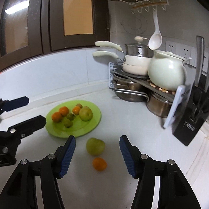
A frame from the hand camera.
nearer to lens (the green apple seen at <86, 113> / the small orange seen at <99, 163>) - The small orange
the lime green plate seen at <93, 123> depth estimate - 12.7 inches
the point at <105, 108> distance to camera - 16.8 inches
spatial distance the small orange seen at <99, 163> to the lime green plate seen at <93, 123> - 5.8 inches
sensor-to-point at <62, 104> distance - 16.5 inches
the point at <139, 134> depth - 12.0 inches
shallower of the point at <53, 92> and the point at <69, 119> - The point at <69, 119>
